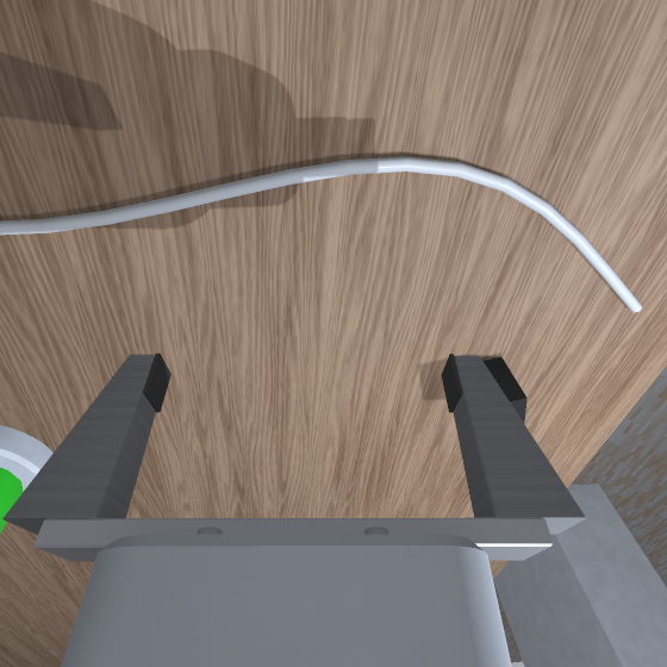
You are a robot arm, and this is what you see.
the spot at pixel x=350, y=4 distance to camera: 16.2 cm
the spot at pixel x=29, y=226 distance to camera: 19.9 cm
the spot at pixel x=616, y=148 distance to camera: 20.7 cm
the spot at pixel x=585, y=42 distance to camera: 17.7 cm
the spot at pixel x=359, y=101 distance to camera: 18.4 cm
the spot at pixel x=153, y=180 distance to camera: 19.7 cm
